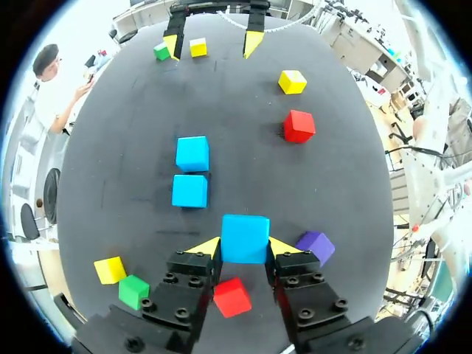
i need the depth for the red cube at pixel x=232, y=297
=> 12.0 cm.
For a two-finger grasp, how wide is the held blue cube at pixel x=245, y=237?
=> 3.1 cm.
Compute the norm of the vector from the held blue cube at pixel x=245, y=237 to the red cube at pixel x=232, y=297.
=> 8.3 cm.
